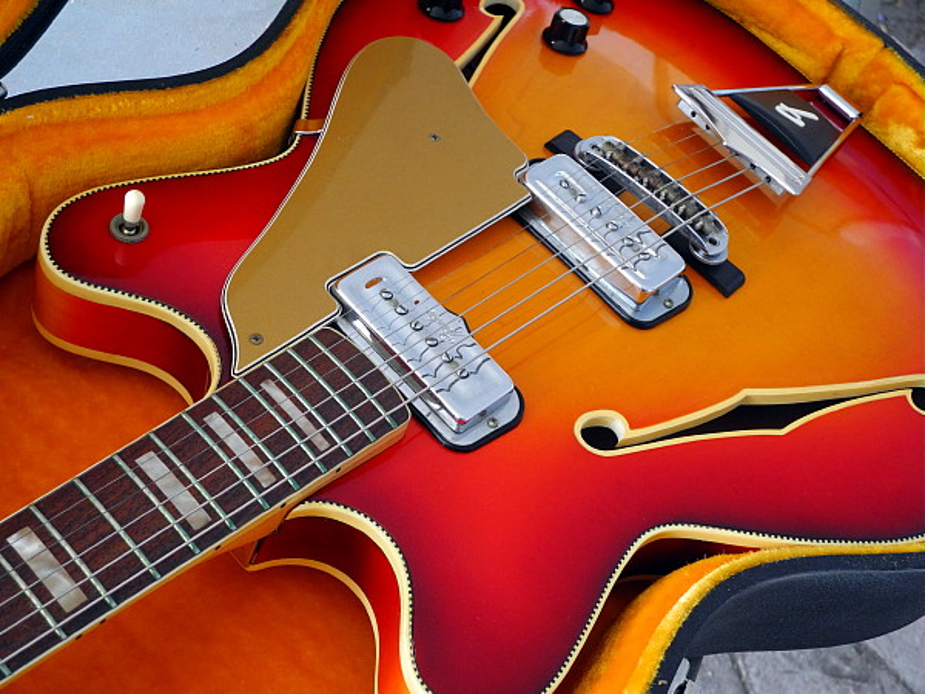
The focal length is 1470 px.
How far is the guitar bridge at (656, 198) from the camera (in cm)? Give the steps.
Opposite edges: (584, 139), (727, 257)
Physical size ≈ 8.7 cm
Size in the image = √((727 − 584)² + (257 − 139)²) = 185 px
Depth = focal length × physical size ÷ size in the image = 1470 × 8.7 ÷ 185 = 69.1 cm
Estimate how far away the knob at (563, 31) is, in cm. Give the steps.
Opposite edges: (565, 7), (566, 55)
Physical size ≈ 2.5 cm
Size in the image = √((566 − 565)² + (55 − 7)²) = 48 px
Depth = focal length × physical size ÷ size in the image = 1470 × 2.5 ÷ 48 = 76.6 cm
